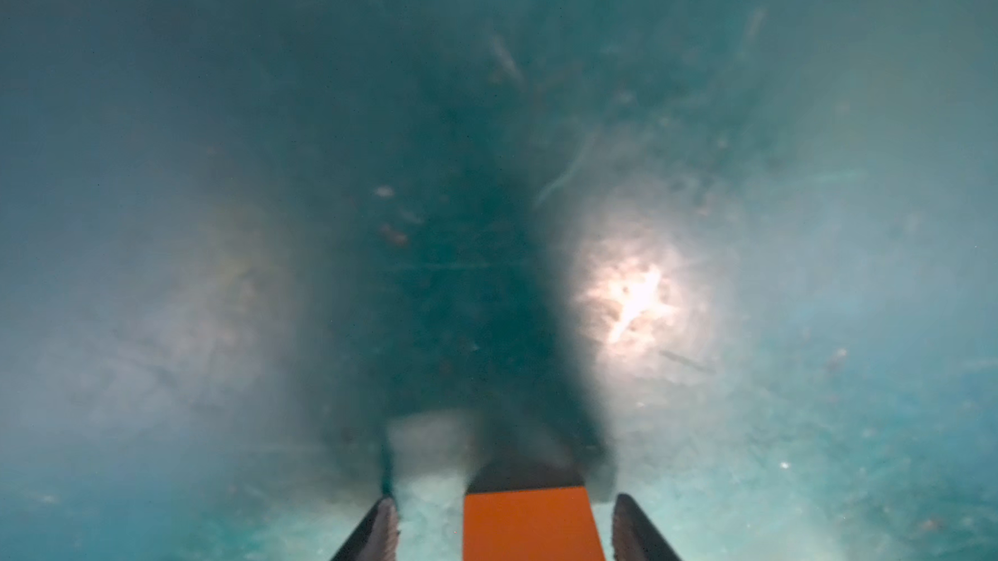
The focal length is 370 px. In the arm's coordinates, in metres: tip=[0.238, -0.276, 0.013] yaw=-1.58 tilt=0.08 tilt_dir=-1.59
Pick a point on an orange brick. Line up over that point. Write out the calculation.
Orange brick: pixel (531, 542)
Where the gripper would land: (505, 492)
Error right in the picture ~ 0.005 m
Error up in the picture ~ 0.000 m
Picture right, in the arm's axes = (cos(yaw), sin(yaw)) = (cos(-1.58), sin(-1.58)) = (-0.009, -1.000)
Picture up, in the arm's axes = (-sin(yaw), cos(yaw)) = (1.000, -0.009)
Move = error right * picture right + error up * picture up = 0.005 * (-0.009, -1.000) + 0.000 * (1.000, -0.009) = (0.000, -0.005) m
Target = tip + move = (0.238, -0.276) + (0.000, -0.005) = (0.238, -0.281) m
Length of the move = sqrt(0.000**2 + (-0.005)**2) = 0.005 m
Already lined up (within 0.02 m)? 0.005 < 0.02, so yes
